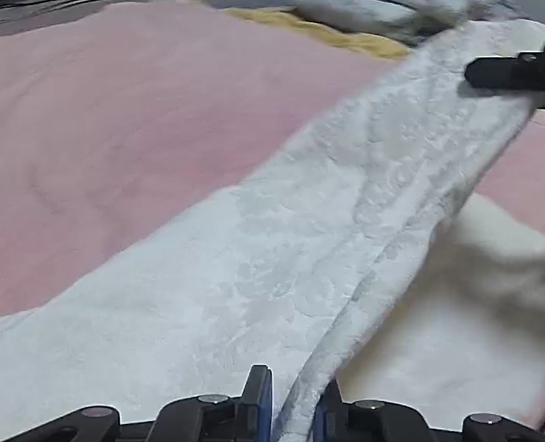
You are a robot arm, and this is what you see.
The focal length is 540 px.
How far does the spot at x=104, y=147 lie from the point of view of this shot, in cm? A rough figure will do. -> 34 centimetres
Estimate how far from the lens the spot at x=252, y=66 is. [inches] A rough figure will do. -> 20 inches
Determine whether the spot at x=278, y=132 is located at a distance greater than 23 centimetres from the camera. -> Yep
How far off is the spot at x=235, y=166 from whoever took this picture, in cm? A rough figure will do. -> 33 centimetres
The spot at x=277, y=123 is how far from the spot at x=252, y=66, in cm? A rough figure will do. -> 14 centimetres
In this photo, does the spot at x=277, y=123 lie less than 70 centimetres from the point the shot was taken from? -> Yep
